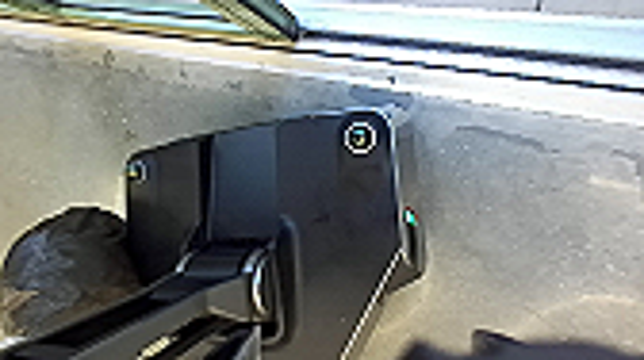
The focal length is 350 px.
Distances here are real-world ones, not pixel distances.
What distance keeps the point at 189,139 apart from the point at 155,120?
449 millimetres

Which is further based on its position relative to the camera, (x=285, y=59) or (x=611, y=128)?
(x=285, y=59)

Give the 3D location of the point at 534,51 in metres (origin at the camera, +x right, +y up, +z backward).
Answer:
(0.449, 0.270, -0.724)

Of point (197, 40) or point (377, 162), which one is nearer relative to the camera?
point (377, 162)

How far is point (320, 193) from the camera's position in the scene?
0.636 m

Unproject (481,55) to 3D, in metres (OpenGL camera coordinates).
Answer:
(0.353, 0.275, -0.762)

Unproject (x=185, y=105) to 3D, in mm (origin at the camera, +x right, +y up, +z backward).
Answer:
(-421, 233, -1081)

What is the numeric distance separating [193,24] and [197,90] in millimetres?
193

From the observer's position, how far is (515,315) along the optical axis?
0.779 meters

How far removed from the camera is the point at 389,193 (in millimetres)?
586

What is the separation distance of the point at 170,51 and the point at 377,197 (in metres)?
0.886

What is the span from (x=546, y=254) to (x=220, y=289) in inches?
26.99

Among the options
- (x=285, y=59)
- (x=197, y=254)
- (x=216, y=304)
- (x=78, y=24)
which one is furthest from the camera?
(x=78, y=24)

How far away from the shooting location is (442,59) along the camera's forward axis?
78.8cm

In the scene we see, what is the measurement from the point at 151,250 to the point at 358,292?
49.7cm

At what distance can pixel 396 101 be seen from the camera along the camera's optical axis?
845mm

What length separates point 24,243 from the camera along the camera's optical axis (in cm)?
67.8

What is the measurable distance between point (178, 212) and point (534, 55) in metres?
0.838

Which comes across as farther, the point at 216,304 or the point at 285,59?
the point at 285,59

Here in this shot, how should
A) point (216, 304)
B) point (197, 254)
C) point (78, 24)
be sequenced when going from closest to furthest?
1. point (216, 304)
2. point (197, 254)
3. point (78, 24)

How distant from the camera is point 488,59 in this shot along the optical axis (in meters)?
0.757

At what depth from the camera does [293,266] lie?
64.3cm

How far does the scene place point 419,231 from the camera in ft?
2.189
